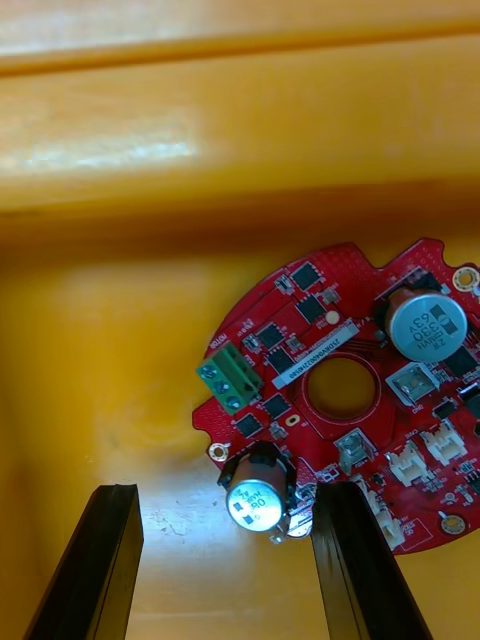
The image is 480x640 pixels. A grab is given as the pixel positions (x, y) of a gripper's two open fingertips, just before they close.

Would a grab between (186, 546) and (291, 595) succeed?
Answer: No

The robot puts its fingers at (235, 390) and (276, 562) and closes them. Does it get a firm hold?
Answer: No

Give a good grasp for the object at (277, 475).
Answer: [[160, 479], [361, 481]]

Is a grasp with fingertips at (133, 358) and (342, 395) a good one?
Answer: Yes

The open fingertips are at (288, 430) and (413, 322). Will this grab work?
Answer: No

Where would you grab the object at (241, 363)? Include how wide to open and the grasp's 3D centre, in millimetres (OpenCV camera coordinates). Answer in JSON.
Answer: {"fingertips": [[194, 401], [275, 338]], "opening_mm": 31, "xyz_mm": [1, 17, 112]}

